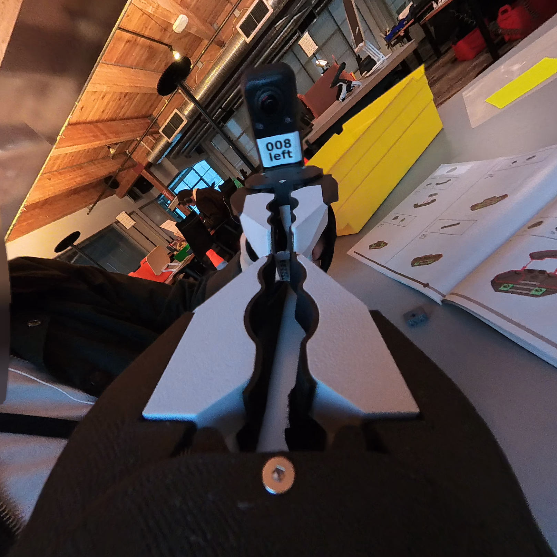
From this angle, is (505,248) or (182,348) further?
(505,248)

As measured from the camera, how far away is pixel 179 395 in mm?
68

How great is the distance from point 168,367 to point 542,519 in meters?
0.16

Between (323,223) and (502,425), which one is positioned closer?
(502,425)

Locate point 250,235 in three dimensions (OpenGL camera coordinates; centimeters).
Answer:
(-1.9, 2.8, -18.5)

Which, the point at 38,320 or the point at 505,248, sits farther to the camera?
the point at 38,320

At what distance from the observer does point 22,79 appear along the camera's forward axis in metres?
2.64

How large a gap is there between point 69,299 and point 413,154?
0.55 metres

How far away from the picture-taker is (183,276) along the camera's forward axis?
10.116ft

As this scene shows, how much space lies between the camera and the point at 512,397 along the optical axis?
0.467 feet

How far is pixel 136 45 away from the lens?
423.8cm

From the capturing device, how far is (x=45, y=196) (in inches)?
189.42

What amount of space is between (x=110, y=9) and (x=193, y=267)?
246.8 cm

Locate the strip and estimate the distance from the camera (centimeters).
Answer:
(282, 267), 14.8 centimeters

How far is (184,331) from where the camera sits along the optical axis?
88mm

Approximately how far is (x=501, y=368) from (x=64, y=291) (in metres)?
0.47

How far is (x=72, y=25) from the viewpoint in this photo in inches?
98.56

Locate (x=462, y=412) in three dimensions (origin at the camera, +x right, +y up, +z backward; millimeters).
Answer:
(42, -31, -63)
